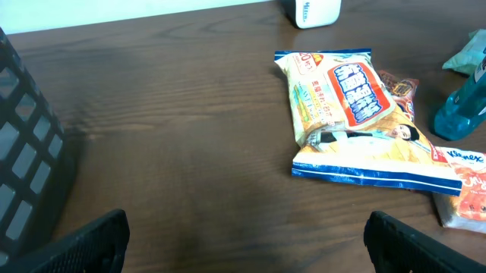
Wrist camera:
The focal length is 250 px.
Question: how far do I still have to push forward to be even with the blue mouthwash bottle
No need to be exact.
Answer: Around 18cm to go.

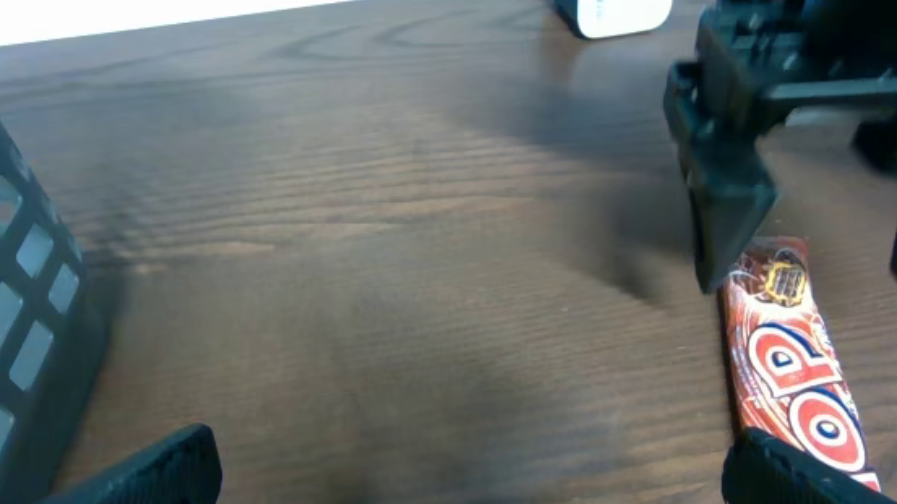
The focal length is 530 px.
Question: how far do I still have to push forward to be even with the orange-red snack wrapper
No need to be exact.
Answer: Around 10cm to go.

